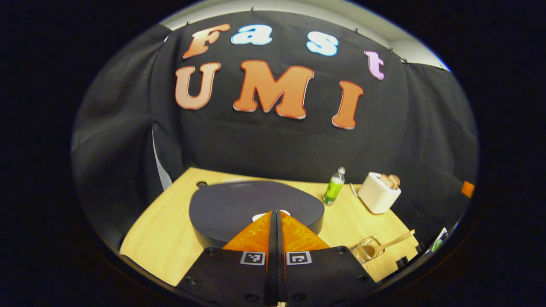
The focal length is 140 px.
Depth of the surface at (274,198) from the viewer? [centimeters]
24.6 centimeters.
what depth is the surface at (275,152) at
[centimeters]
74.7 centimeters.
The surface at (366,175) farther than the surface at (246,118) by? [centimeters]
14.9 centimeters.
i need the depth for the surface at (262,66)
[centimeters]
54.0 centimeters.
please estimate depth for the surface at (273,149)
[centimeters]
74.0 centimeters.
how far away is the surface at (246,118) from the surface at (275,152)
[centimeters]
25.7 centimeters.
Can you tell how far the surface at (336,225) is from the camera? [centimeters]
42.1 centimeters.
